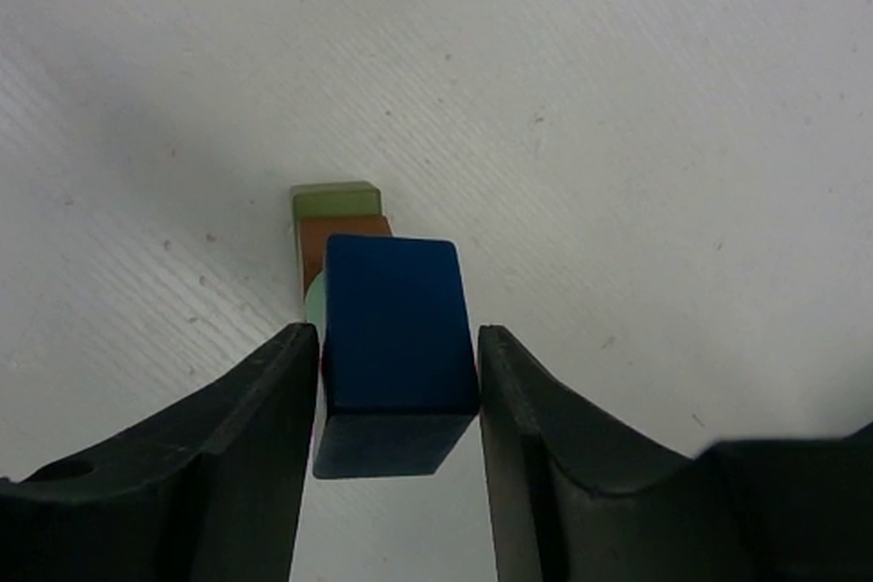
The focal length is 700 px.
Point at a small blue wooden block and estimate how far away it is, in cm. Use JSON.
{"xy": [399, 369], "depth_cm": 13.8}
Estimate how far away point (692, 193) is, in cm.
30.1
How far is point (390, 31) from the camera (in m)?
0.26
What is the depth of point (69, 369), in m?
0.26
